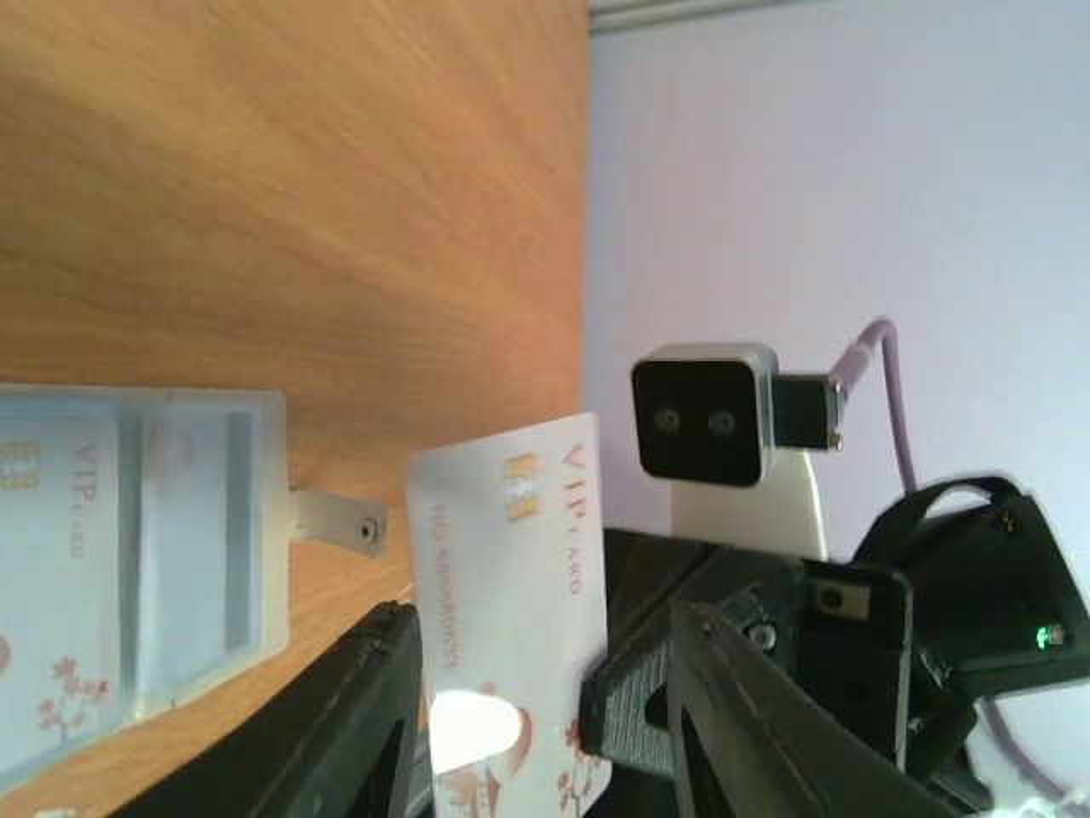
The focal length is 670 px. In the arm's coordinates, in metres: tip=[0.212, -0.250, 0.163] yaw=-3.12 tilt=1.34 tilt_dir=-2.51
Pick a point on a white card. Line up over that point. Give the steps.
White card: at (504, 506)
Going straight down, the gripper lands at: (433, 631)
Offset right in the image ≈ 0.014 m
Offset up in the image ≈ 0.018 m
Image right, in the arm's axes = (cos(yaw), sin(yaw)) = (cos(-3.12), sin(-3.12)) = (-1.000, -0.022)
Image up, in the arm's axes = (-sin(yaw), cos(yaw)) = (0.022, -1.000)
Move = offset right × image right + offset up × image up = 0.014 × (-1.000, -0.022) + 0.018 × (0.022, -1.000) = (-0.014, -0.018) m
Target = tip + move = (0.212, -0.250) + (-0.014, -0.018) = (0.198, -0.268) m
Distance to move = √((-0.014)² + (-0.018)²) = 0.023 m
Lined up before moving (within 0.02 m)? 0.023 ≥ 0.02, so no
